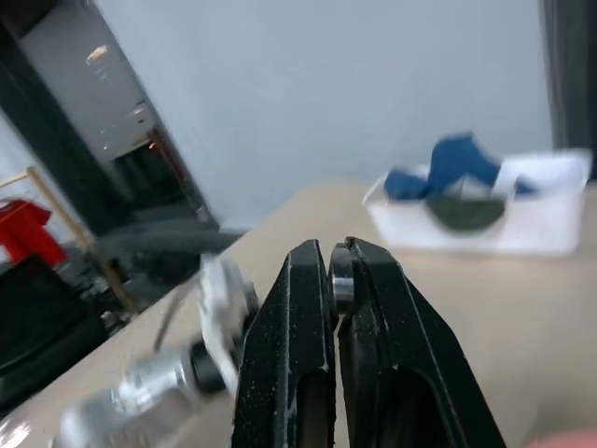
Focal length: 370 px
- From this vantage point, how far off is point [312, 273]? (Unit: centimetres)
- The depth is 7.6 cm.
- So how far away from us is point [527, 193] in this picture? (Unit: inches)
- Close to 16.8 in.
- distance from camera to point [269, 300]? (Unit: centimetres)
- 7.3 cm, roughly.
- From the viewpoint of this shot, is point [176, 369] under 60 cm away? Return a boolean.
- true
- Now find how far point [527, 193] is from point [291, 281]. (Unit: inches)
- The distance is about 17.6 in.
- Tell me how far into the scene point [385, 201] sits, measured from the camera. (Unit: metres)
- It's about 0.504 m away.
